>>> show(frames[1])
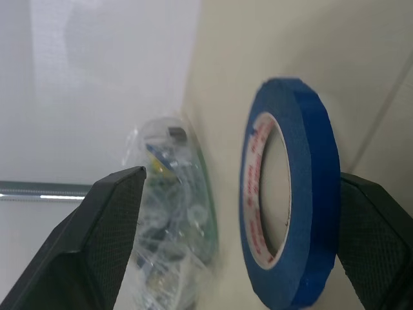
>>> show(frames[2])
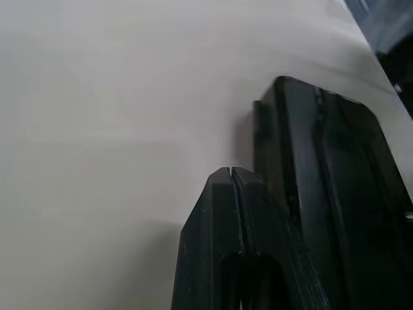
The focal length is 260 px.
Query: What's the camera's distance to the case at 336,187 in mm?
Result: The case at 336,187 sits about 123 mm away.
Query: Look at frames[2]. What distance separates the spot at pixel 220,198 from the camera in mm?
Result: Maybe 68 mm.
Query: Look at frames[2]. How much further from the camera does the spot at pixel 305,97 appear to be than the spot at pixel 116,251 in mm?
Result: Around 61 mm deeper.
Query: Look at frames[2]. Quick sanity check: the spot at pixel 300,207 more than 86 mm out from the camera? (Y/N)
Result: Y
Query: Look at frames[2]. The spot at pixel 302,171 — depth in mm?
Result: The camera is 119 mm from the spot at pixel 302,171.
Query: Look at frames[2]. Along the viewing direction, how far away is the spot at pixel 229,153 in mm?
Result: I'd say 141 mm.
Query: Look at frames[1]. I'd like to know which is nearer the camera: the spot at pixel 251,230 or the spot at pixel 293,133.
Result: Going with the spot at pixel 293,133.
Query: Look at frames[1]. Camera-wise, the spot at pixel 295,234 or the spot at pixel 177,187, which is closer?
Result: The closer one is the spot at pixel 295,234.
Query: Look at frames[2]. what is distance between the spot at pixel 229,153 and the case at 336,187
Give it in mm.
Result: Around 56 mm, point to point.
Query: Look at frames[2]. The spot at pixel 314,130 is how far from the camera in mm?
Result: 139 mm.
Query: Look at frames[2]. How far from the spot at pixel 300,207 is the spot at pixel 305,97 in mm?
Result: Around 73 mm, point to point.
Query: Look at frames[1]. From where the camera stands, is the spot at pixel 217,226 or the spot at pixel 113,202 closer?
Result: The spot at pixel 113,202, by the look of it.
